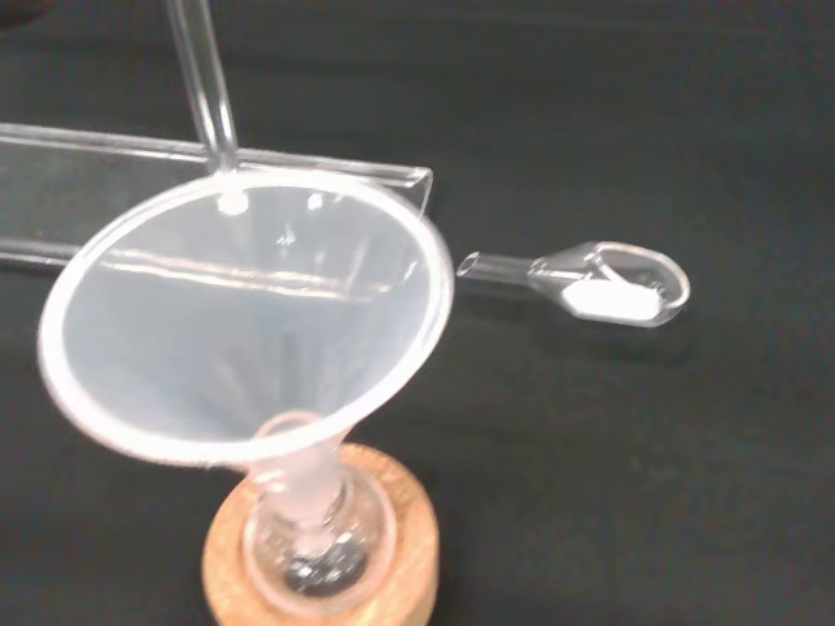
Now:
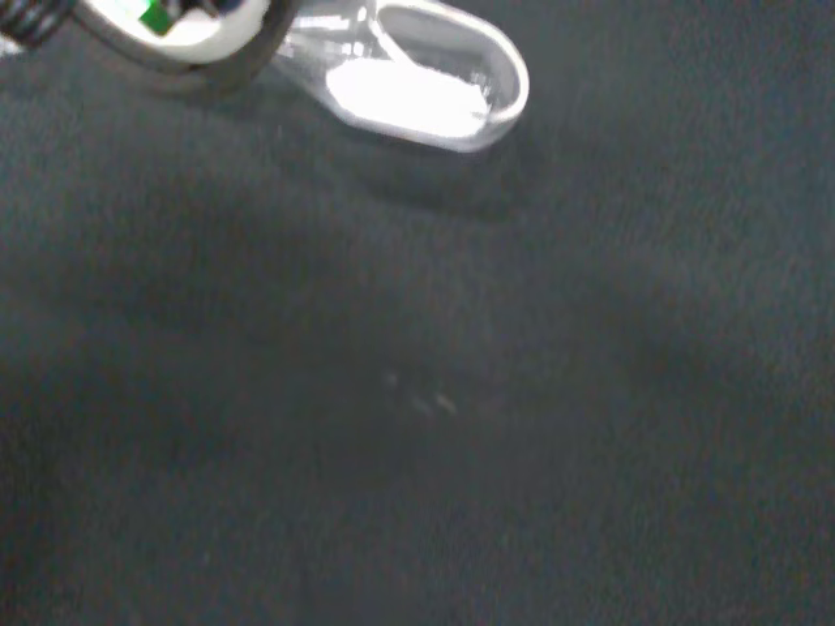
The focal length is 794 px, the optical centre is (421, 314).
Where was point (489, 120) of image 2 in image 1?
[665, 308]
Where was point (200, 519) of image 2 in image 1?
[547, 536]
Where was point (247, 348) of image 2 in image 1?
[549, 445]
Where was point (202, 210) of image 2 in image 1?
[506, 372]
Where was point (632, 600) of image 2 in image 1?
[808, 573]
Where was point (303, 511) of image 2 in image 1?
[603, 531]
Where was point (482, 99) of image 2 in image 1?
[658, 296]
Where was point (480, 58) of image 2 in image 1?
[653, 272]
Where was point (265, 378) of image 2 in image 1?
[564, 461]
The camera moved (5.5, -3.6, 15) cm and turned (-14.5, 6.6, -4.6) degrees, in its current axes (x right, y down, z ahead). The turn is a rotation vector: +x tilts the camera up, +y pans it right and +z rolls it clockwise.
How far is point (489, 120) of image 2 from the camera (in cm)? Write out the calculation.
Same point in image 1: (665, 308)
Lens distortion: small
With the camera's turn undone = (665, 308) rotated by (14.5, -6.6, 4.6) degrees = (581, 122)
Disparity in x = 581 - 489 = 92 px
Pixels from centre = 581 - 421 = 160 px
Depth = (focal length * move right - pixels from centre * move ahead) / disparity = (794 * 5.5 - 160 * 15) / 92 = (4367 - 2400) / 92 = 1967 / 92 = 21.4 cm
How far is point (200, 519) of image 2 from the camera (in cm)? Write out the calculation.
Same point in image 1: (547, 536)
Lens distortion: small
With the camera's turn undone = (547, 536) rotated by (14.5, -6.6, 4.6) degrees = (442, 334)
Disparity in x = 442 - 200 = 242 px
Pixels from centre = 442 - 421 = 21 px
Depth = (focal length * move right - pixels from centre * move ahead) / disparity = (794 * 5.5 - 21 * 15) / 242 = (4367 - 315) / 242 = 4052 / 242 = 16.7 cm
